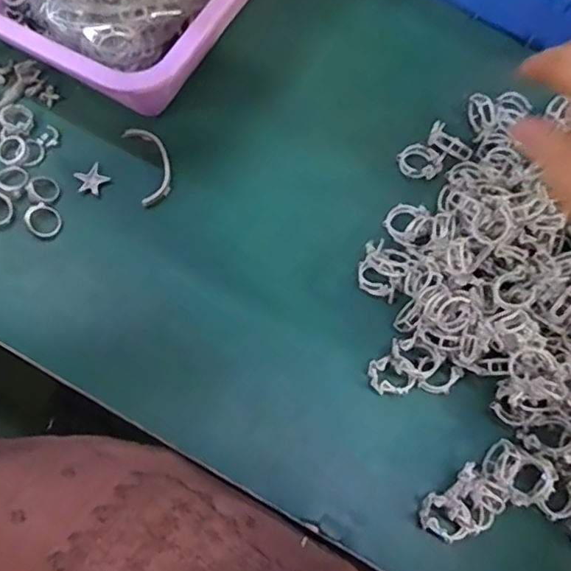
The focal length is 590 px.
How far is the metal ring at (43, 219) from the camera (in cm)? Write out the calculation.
Edge pixels: (23, 221), (62, 221)
Real size ≈ 2.9 cm
Size in the image = 62 - 23 = 39 px
Depth = focal length * real size / size in the image = 590 * 2.9 / 39 = 43.9 cm
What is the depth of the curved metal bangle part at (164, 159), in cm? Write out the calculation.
Edge pixels: (131, 128), (154, 206)
Real size ≈ 6.2 cm
Size in the image = sqrt((154 - 131)^2 + (206 - 128)^2) = 81 px
Depth = focal length * real size / size in the image = 590 * 6.2 / 81 = 45.2 cm
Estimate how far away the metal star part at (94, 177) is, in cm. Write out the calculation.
Edge pixels: (78, 192), (109, 176)
Real size ≈ 2.6 cm
Size in the image = sqrt((109 - 78)^2 + (192 - 176)^2) = 35 px
Depth = focal length * real size / size in the image = 590 * 2.6 / 35 = 43.8 cm
